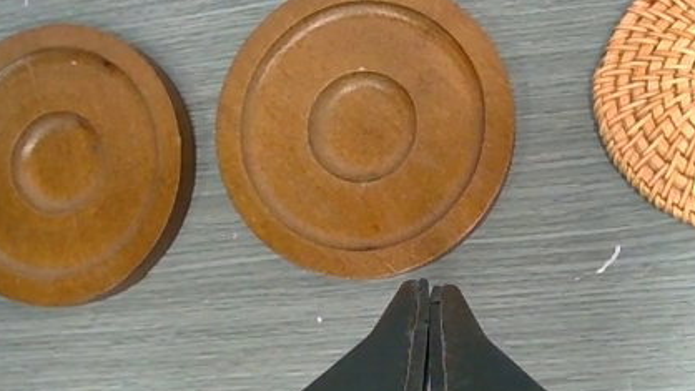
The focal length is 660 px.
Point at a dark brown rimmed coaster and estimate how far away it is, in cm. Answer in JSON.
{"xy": [65, 153], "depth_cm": 25.4}
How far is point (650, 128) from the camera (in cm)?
22.3
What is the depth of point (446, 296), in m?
0.133
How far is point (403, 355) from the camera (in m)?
0.099
